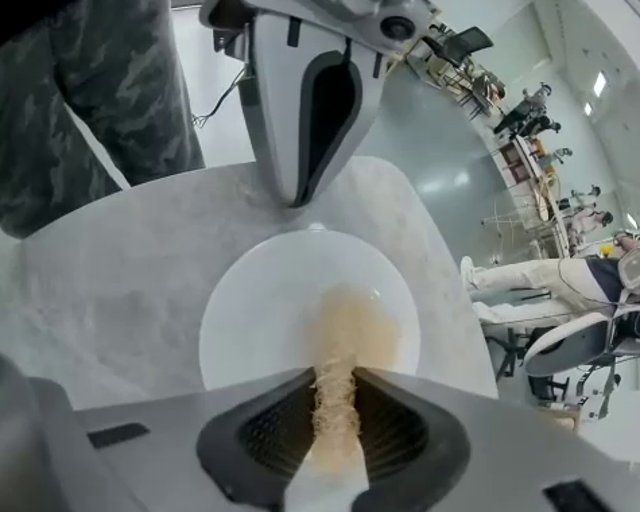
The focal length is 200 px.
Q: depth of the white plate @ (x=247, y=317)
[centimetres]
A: About 12.1 centimetres.
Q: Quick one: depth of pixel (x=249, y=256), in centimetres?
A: About 13.1 centimetres.
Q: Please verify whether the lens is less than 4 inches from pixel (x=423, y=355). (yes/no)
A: No.
